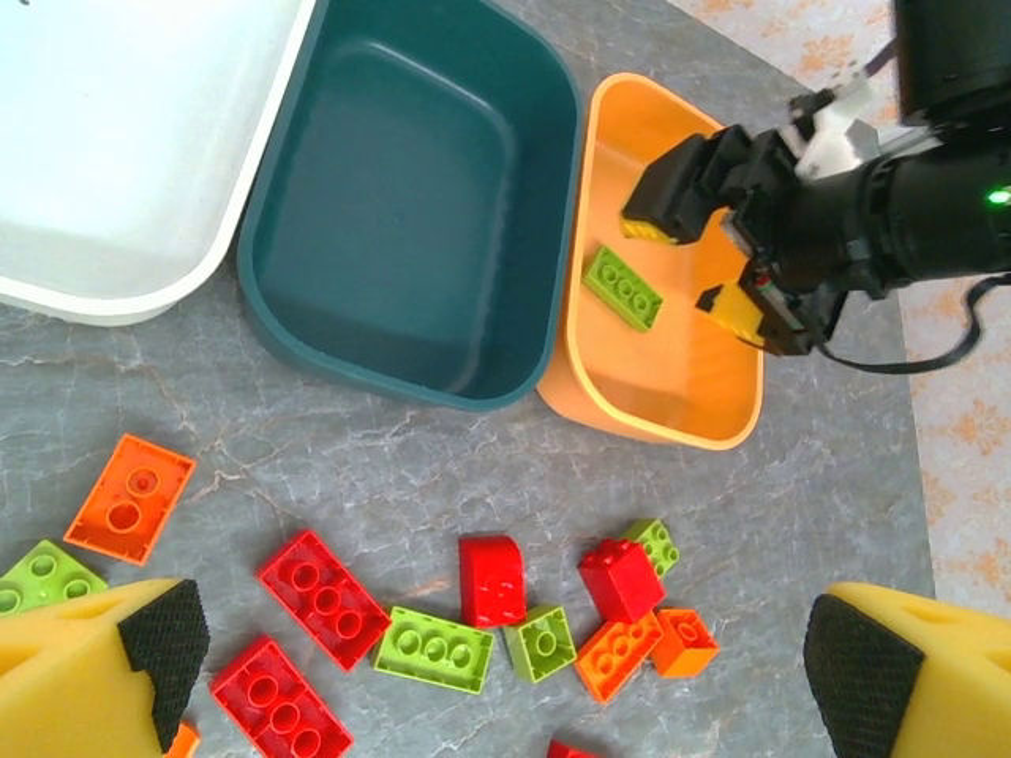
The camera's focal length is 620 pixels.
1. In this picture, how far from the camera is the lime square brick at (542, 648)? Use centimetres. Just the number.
35.5
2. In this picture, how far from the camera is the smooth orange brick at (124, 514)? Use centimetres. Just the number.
26.3
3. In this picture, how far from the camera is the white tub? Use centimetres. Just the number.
31.3
